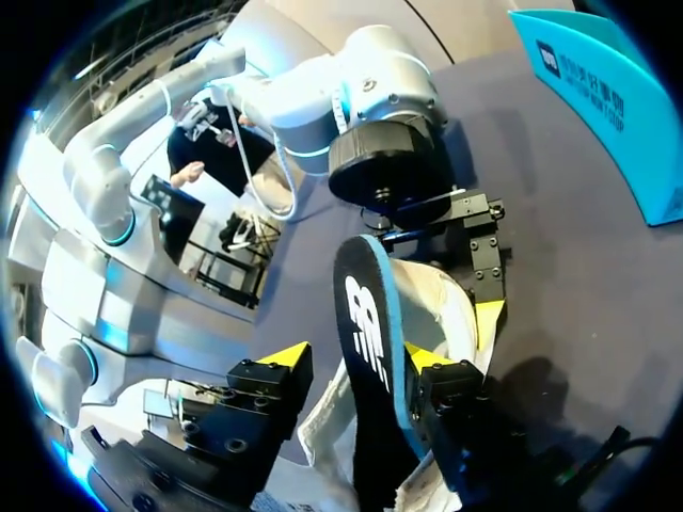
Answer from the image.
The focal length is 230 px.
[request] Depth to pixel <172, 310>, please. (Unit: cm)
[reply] 49.5
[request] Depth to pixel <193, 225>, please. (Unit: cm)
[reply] 207.1
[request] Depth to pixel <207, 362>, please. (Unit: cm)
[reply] 57.0
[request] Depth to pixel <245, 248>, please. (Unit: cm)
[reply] 212.3
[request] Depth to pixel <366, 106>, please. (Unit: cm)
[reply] 16.3
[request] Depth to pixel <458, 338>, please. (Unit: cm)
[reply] 11.2
